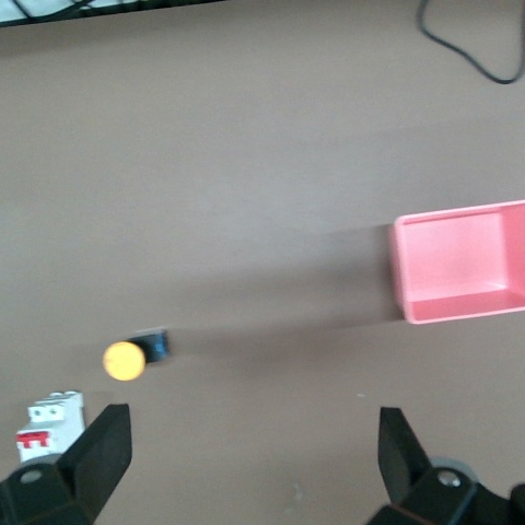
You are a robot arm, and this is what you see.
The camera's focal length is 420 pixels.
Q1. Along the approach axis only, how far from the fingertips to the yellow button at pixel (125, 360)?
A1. 0.249 metres from the fingertips.

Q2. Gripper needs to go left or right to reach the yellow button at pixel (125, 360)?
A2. My answer: left.

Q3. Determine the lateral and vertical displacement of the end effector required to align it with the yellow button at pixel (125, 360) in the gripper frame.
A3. It's 0.147 metres to the left and 0.065 metres down in the gripper's frame.

